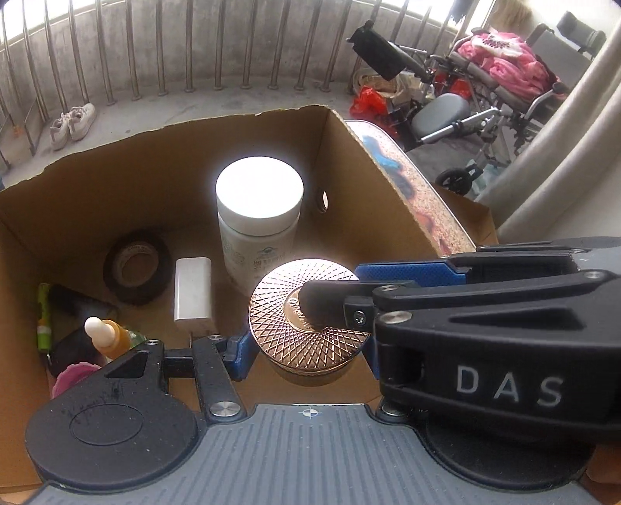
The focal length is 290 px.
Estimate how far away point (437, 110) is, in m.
0.778
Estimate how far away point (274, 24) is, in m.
1.019
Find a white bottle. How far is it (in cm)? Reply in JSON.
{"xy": [259, 192], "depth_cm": 15.5}
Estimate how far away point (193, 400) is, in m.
0.180
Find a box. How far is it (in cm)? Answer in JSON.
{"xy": [158, 199], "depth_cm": 21.2}
